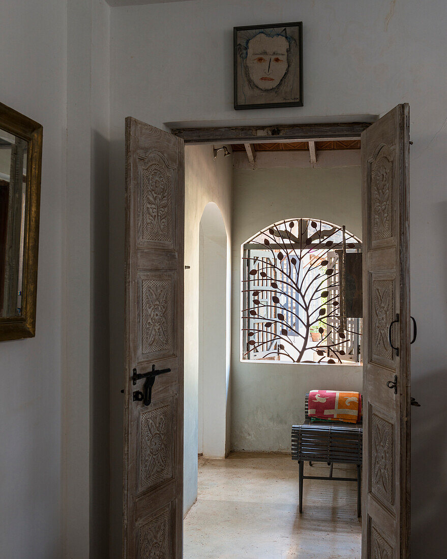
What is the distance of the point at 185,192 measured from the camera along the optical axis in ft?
12.9

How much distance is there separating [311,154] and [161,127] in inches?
116

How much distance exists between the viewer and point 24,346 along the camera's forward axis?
2.36 m

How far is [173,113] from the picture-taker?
9.54ft

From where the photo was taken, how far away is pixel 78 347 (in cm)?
273

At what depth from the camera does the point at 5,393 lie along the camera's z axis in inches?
86.9

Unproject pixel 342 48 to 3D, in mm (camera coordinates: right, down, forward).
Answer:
(648, -1259, 2771)

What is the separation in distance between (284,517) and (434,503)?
1.64 meters

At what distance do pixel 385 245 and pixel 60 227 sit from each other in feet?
5.51

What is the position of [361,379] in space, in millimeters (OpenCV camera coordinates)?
(1538, 1111, 5656)

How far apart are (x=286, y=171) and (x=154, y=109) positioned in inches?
125

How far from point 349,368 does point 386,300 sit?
129 inches

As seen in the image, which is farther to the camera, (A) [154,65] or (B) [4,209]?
(A) [154,65]

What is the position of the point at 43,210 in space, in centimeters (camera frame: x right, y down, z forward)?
(-90, -34, 255)

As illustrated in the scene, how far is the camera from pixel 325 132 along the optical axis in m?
2.89

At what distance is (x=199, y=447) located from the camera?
548 cm

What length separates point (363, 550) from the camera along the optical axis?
2682 millimetres

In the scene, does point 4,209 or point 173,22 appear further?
point 173,22

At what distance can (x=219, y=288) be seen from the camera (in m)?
5.55

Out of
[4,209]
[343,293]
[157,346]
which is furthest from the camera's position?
[343,293]

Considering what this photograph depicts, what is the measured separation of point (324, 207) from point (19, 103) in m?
4.04

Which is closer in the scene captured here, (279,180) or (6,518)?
(6,518)

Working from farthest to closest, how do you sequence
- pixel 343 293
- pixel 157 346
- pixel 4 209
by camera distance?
pixel 343 293
pixel 157 346
pixel 4 209
